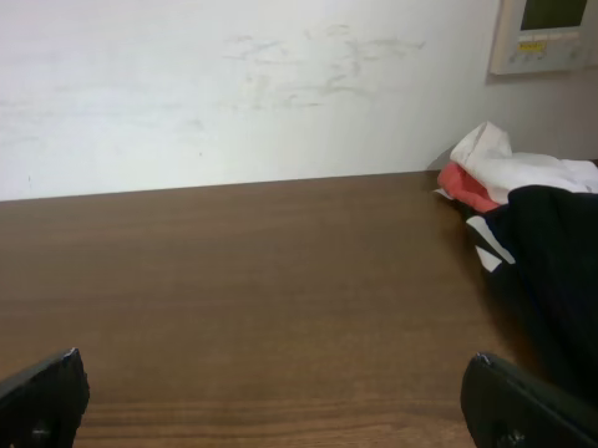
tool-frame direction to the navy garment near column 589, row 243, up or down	down
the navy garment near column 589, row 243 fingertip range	0.377 m
